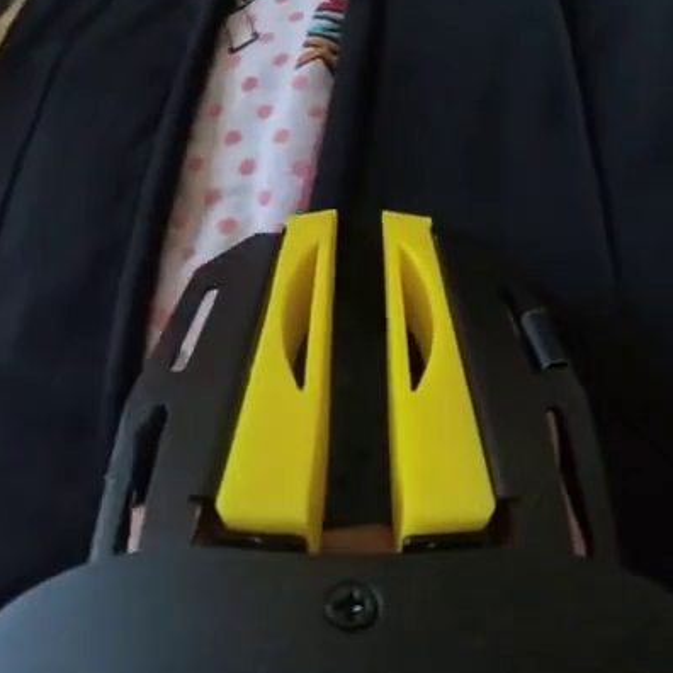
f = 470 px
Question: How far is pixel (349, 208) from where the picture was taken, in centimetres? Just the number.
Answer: 19.2

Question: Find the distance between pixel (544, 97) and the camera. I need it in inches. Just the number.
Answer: 6.8

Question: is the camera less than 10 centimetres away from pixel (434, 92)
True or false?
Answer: False

